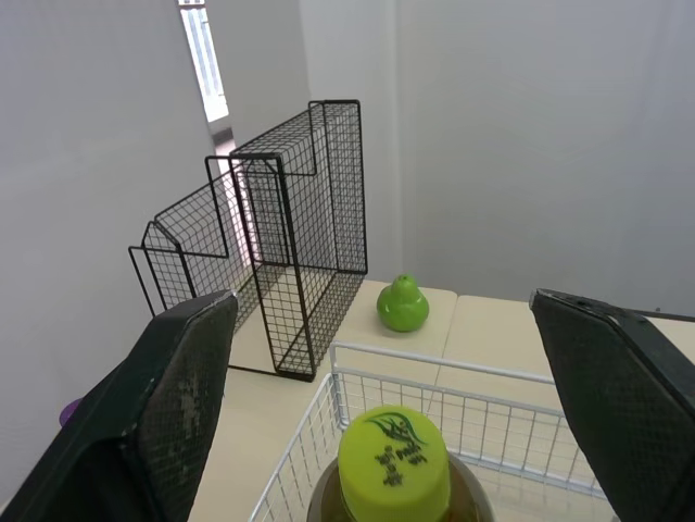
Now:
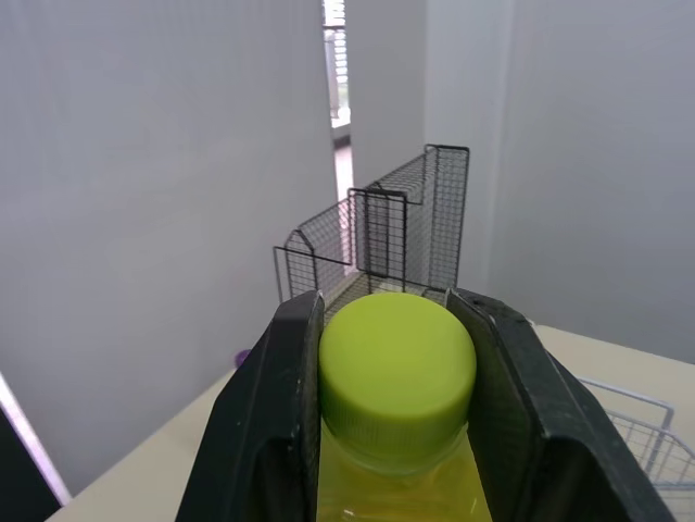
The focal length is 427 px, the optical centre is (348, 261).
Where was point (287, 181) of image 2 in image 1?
[146, 164]
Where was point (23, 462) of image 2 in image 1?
out of view
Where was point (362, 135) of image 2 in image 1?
[238, 103]
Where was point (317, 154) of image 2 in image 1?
[184, 129]
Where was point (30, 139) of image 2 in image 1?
out of view
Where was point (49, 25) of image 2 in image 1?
out of view
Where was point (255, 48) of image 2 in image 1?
out of view
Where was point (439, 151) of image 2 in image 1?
[325, 108]
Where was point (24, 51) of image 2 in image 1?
out of view
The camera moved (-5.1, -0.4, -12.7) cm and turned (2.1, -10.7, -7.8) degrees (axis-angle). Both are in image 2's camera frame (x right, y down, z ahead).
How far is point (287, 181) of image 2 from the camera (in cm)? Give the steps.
Match in image 1: (146, 164)
Lens distortion: small
With the camera's turn undone = (146, 164) rotated by (-2.1, 10.7, 7.8) degrees = (250, 166)
Disparity in x = 250 − 287 = -37 px
Pixels from centre = 250 − 348 = -98 px
Depth = (focal length × move right − pixels from centre × move ahead) / disparity = (427 × (-5.1) − (-98) × (-12.7)) / (-37) = (-2177.7 − 1244.6) / (-37) = -3422.3 / (-37) = 92.5 cm
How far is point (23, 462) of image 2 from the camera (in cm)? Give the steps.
Match in image 1: out of view, so can't triangulate
Depth ≈ 60.0 cm
